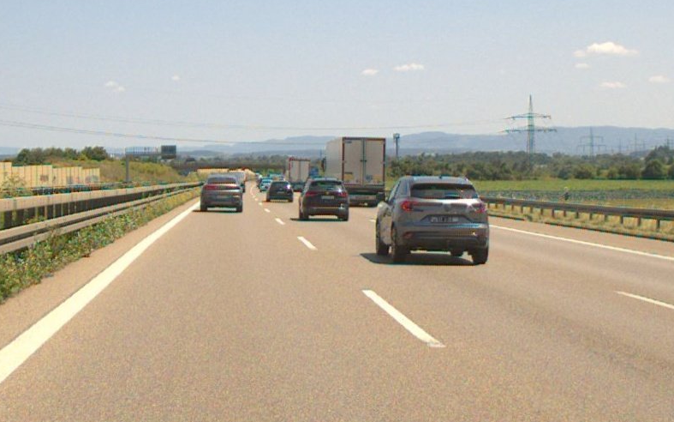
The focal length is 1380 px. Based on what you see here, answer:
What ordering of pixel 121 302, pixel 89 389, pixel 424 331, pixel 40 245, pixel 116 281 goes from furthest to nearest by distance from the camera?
pixel 40 245 > pixel 116 281 > pixel 121 302 > pixel 424 331 > pixel 89 389

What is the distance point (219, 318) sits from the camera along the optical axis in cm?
1505

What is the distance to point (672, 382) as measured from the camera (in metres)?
10.9

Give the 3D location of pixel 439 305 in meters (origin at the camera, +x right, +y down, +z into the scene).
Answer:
(1.26, 1.10, 17.16)

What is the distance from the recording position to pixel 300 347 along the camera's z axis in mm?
12563

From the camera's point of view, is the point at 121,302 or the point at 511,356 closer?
the point at 511,356

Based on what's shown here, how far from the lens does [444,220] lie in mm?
24496

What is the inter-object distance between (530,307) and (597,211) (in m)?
35.1

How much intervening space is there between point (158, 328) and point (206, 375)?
10.5ft

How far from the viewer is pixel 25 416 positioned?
28.8 feet

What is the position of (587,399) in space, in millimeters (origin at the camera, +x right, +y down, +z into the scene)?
(1759, 1266, 9935)

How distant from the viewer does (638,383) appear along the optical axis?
35.6 ft

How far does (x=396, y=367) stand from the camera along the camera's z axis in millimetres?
11464

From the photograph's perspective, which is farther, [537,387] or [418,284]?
[418,284]

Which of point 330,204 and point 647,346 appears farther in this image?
point 330,204

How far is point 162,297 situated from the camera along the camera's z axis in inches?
696

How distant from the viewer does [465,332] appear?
14.2 metres

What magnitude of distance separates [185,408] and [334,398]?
1.21 metres

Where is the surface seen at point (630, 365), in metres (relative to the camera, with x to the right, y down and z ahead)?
(2.45, 1.23, 11.79)

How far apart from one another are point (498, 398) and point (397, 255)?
17862 mm

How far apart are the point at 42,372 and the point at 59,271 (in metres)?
11.2

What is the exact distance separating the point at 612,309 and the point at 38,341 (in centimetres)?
752

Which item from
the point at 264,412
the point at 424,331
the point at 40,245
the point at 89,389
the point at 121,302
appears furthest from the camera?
the point at 40,245
